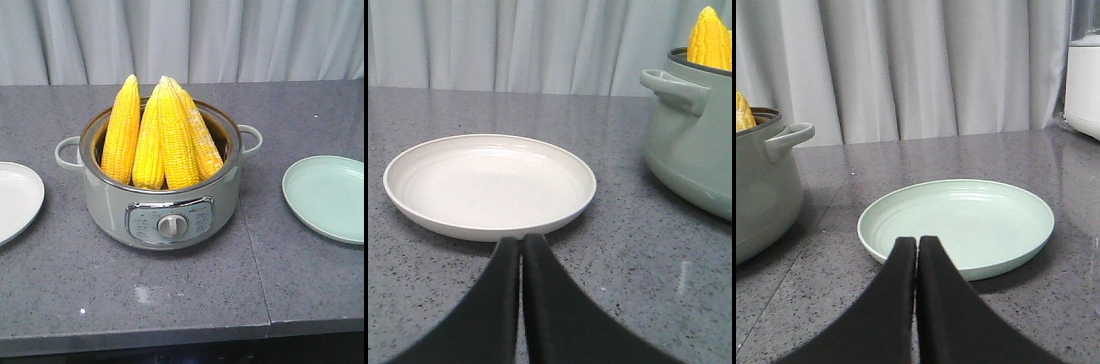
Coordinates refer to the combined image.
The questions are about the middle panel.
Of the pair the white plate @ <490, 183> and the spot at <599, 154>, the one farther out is the spot at <599, 154>.
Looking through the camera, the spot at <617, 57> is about 76.6 cm away.
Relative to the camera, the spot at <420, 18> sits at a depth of 67.1 cm.
